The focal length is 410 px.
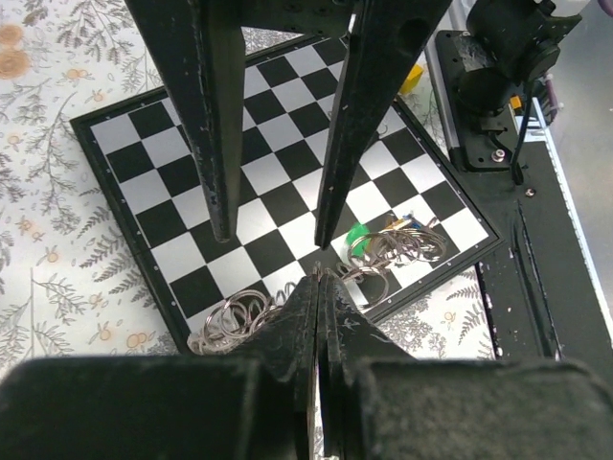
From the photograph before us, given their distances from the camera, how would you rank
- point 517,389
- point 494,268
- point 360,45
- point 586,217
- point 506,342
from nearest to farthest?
1. point 517,389
2. point 360,45
3. point 506,342
4. point 494,268
5. point 586,217

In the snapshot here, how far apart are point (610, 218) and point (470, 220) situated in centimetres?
17.9

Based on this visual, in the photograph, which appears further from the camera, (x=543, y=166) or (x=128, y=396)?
(x=543, y=166)

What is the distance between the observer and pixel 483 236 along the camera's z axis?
1.306 feet

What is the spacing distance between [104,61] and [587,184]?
0.561 metres

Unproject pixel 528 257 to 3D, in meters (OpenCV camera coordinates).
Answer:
(0.231, 0.028, 0.413)

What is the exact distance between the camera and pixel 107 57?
46.8 centimetres

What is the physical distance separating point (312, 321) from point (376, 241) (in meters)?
0.296

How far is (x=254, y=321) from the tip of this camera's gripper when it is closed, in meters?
0.217

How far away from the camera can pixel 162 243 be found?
371 millimetres

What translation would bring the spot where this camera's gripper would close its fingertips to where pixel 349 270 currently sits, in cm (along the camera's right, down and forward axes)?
(3.3, 1.7, 22.5)

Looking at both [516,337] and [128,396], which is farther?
[516,337]

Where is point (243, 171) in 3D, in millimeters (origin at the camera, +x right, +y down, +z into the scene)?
(-60, -57, 404)

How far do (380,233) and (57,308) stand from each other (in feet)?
0.962

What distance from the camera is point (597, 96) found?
19.83 inches

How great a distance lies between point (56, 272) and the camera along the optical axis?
1.235ft

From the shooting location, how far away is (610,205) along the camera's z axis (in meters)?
0.444

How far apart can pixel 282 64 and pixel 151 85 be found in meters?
0.144

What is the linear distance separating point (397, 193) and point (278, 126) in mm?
139

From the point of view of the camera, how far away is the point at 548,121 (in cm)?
48.2

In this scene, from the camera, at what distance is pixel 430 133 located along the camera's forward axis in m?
0.464

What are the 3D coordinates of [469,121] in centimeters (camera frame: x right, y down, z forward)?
(18.7, -12.4, 46.1)

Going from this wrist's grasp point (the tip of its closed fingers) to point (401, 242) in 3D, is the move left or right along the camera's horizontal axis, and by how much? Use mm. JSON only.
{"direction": "right", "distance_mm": 84}

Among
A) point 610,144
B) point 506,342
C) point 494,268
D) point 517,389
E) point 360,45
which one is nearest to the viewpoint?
point 517,389

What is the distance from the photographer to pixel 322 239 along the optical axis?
14.4 cm

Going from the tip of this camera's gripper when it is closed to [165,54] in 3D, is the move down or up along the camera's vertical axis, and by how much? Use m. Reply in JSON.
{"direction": "up", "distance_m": 0.063}

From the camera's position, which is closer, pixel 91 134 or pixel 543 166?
pixel 91 134
